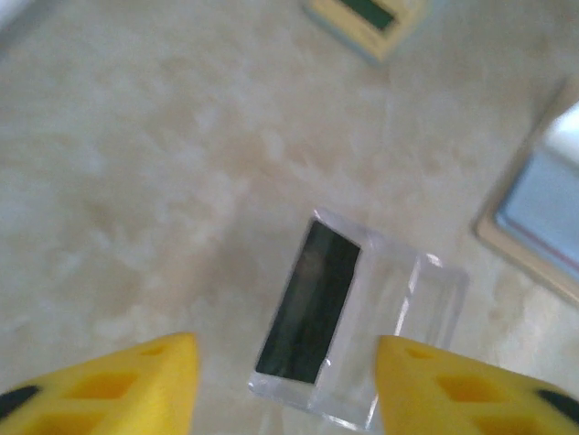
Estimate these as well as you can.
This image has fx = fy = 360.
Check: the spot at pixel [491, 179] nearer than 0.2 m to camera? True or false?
false

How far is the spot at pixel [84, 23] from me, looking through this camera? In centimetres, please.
29.7 cm

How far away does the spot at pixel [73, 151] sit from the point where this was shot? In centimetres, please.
27.1 cm

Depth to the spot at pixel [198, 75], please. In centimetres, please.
28.8 cm

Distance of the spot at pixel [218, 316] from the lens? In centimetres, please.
24.7 cm

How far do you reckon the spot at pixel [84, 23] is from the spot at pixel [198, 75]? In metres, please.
0.110 m

